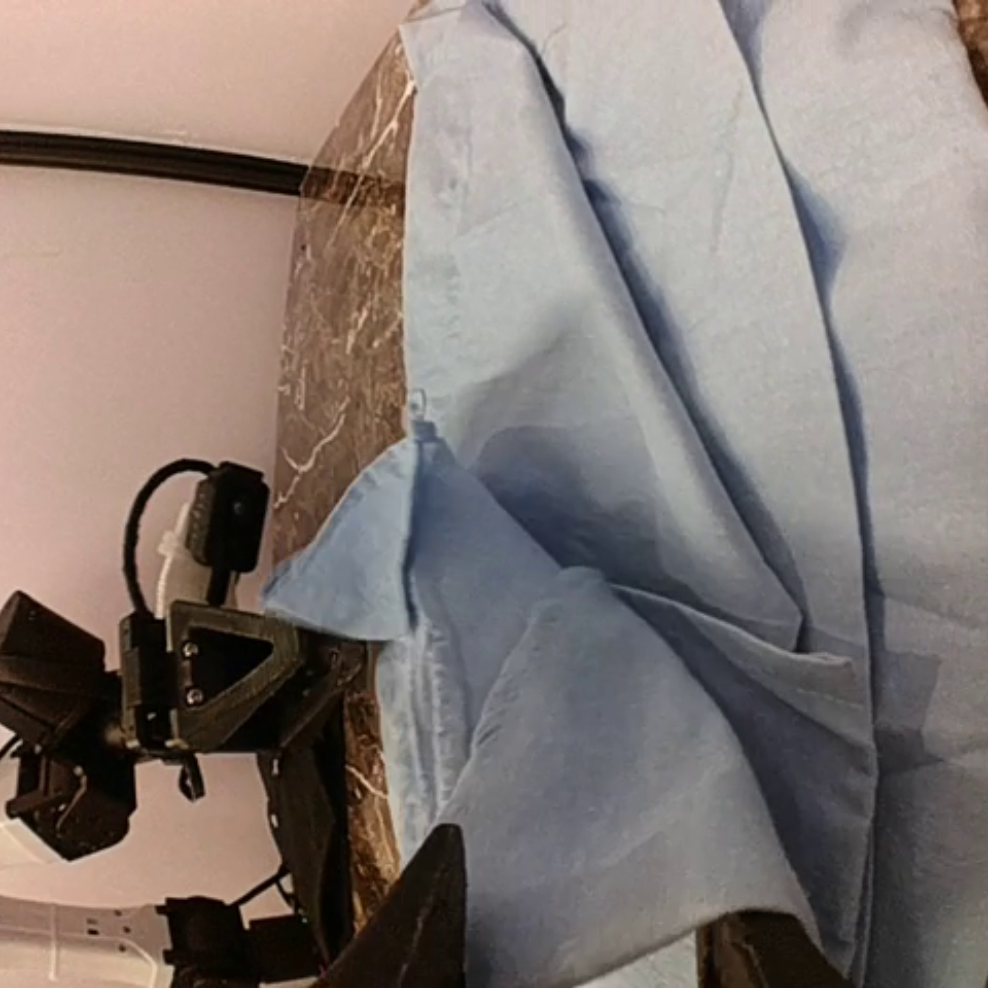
Do you know how far the fingertips are from the shirt at 762,371? (in cm) Number only.
Answer:
9.4
